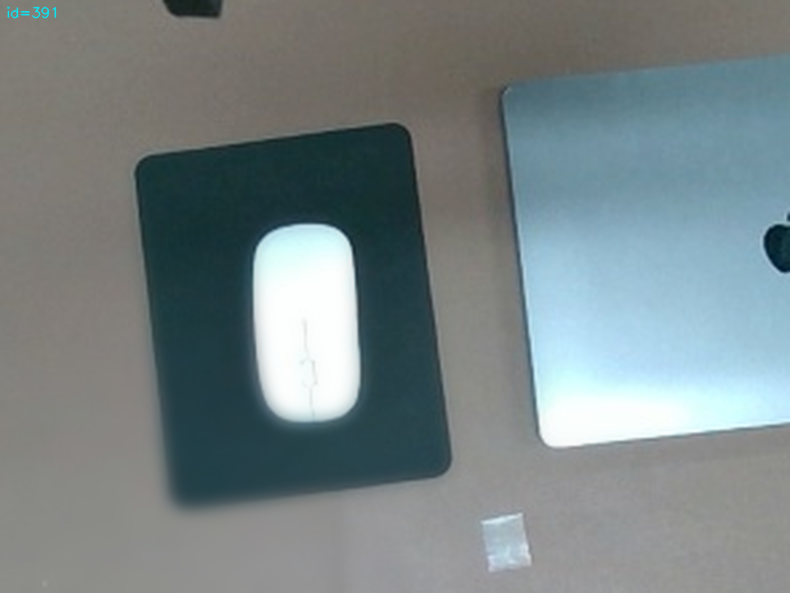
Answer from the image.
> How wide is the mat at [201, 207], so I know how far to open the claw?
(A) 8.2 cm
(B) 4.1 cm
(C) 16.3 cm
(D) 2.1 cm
C
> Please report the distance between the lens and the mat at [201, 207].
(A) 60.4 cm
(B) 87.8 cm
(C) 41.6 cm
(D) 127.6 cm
A
